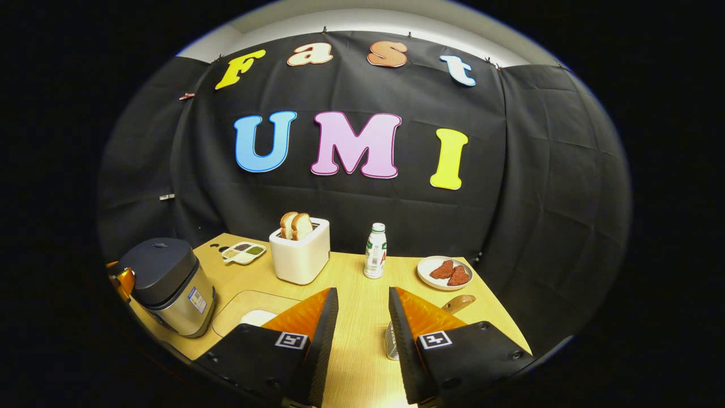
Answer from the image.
Find the real distance, not the image one, between the white toaster at x=300, y=252 and the small condiment dish at x=244, y=252. Answer: about 30.3 cm
How much distance separates the camera from the tray at x=252, y=306? Answer: about 30.8 cm
How far from the tray at x=252, y=306 is the small bottle at x=375, y=244? Answer: about 40.0 cm
Which is closer: the white toaster at x=300, y=252, the small bottle at x=375, y=244? Answer: the white toaster
Depth reading at the small condiment dish at x=244, y=252? Answer: about 55.6 cm
i need the depth for point x=252, y=218 Answer: about 73.4 cm
If I'm looking through this camera, how far away is point x=348, y=256? Answer: about 69.8 cm
depth from camera for point x=209, y=209 Answer: about 67.8 cm
